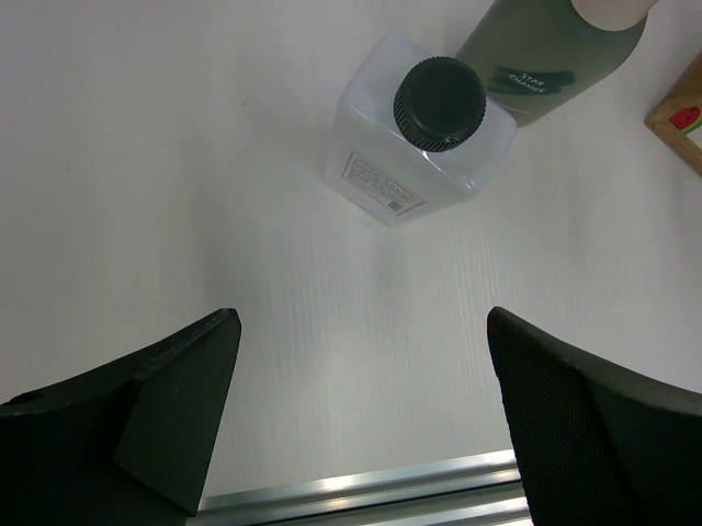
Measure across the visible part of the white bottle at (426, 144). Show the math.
Actual span ≈ 7.1 cm
Edge pixels: (345, 89), (483, 184)
Span in pixels = √((483 - 345)² + (184 - 89)²) = 168 px
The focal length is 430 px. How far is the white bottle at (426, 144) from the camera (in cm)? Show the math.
Distance from the camera = focal length × actual span / span in pixels = 430 × 7.1 / 168 = 18.2 cm
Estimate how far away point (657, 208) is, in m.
0.369
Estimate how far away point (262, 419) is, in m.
0.331
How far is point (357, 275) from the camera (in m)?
0.339
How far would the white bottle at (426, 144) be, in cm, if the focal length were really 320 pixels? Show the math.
Distance from the camera = focal length × actual span / span in pixels = 320 × 7.1 / 168 = 13.5 cm
